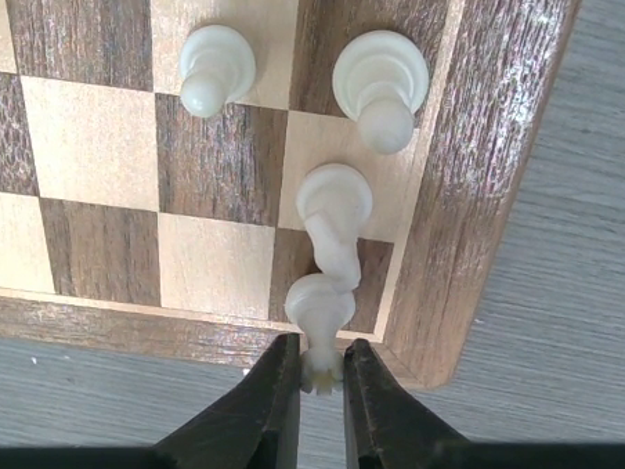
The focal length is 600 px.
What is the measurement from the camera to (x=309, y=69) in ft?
0.427

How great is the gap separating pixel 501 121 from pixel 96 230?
103mm

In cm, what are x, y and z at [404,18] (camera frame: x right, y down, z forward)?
(1.9, -4.3, 12.4)

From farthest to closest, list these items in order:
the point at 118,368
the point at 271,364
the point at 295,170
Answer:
the point at 118,368
the point at 295,170
the point at 271,364

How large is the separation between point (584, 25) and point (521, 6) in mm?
34

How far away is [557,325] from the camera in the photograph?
0.192m

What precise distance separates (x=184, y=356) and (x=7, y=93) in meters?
0.084

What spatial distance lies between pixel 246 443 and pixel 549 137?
0.121m

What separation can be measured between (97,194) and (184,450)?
9.0 centimetres

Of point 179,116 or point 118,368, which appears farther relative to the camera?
point 118,368

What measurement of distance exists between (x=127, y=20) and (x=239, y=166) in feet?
0.126

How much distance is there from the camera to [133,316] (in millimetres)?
170

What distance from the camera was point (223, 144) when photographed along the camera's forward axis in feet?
0.461

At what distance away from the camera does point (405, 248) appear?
0.152m

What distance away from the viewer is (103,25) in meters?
0.129

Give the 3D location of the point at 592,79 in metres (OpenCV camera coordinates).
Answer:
(0.071, -0.039, 0.151)

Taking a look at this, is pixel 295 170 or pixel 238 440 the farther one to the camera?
pixel 295 170

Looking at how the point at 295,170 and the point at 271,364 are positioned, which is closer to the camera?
the point at 271,364

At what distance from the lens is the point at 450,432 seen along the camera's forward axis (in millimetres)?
85

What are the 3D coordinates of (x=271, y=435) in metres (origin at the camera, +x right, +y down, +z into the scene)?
(-0.006, 0.028, 0.083)

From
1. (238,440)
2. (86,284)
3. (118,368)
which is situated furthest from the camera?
(118,368)

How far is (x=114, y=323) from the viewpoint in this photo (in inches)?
6.75

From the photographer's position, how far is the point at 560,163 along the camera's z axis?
163 mm
